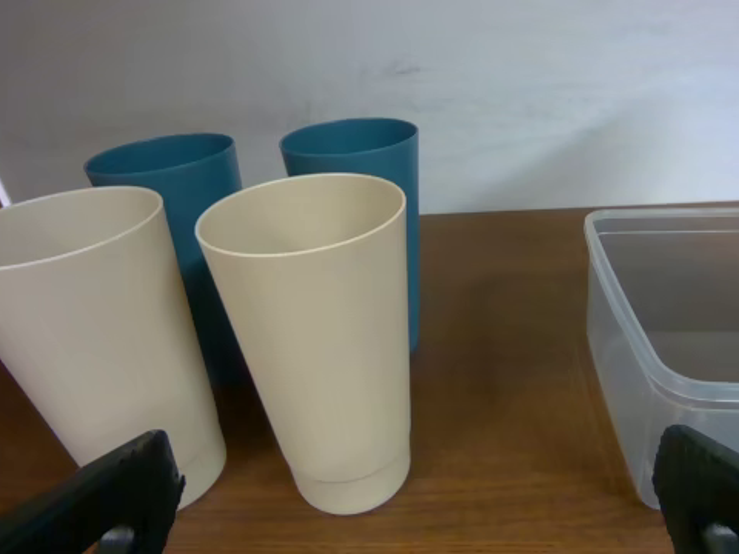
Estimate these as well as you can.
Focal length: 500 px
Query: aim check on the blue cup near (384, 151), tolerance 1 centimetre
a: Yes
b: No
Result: b: No
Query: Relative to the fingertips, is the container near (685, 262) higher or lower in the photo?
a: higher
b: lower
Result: a: higher
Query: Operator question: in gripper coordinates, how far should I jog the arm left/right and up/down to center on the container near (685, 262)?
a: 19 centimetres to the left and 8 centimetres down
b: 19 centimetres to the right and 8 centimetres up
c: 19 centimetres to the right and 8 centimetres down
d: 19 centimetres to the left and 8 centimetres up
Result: c: 19 centimetres to the right and 8 centimetres down
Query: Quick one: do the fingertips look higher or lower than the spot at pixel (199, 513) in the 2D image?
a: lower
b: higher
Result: b: higher
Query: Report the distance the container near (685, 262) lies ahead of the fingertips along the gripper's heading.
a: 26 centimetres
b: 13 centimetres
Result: a: 26 centimetres
